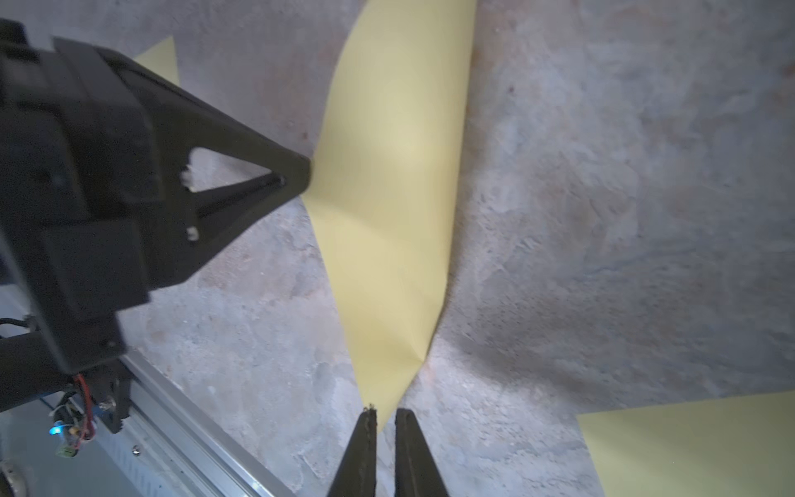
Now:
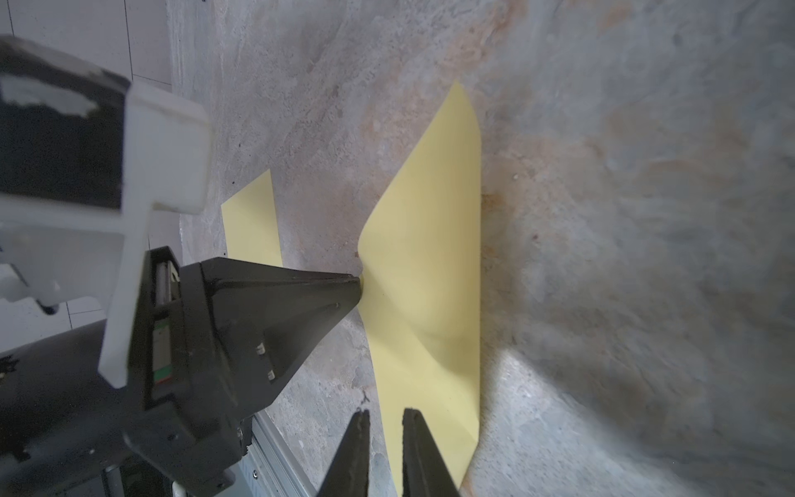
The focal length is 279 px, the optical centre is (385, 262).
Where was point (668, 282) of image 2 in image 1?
[619, 117]
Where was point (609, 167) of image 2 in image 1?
[582, 16]
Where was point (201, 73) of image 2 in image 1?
out of view
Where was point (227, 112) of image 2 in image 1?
out of view
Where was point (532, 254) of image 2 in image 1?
[507, 108]
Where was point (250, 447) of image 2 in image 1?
[127, 421]
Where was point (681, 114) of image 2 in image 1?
out of view
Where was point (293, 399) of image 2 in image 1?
[201, 338]
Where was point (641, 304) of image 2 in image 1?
[596, 140]
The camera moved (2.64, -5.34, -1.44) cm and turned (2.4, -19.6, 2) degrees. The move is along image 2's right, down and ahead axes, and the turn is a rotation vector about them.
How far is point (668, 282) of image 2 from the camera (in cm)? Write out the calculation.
Same point in image 1: (619, 117)
Lens distortion: small, but non-square pixels can throw off triangulation
Depth by eye ≈ 8.2 cm
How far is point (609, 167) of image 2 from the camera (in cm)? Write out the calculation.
Same point in image 1: (582, 16)
Lens distortion: small, but non-square pixels can throw off triangulation
Depth by eye ≈ 8.8 cm
